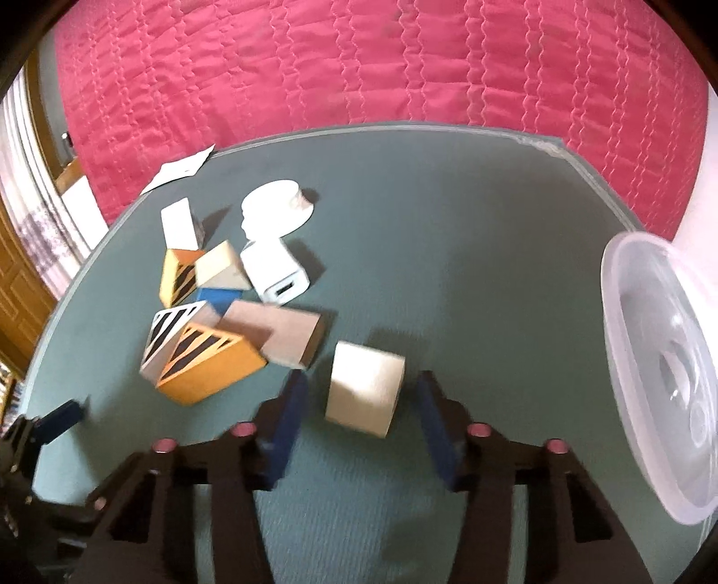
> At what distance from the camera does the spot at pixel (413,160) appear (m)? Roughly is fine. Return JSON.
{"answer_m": 0.28}
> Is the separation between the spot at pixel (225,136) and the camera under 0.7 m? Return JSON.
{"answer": true}
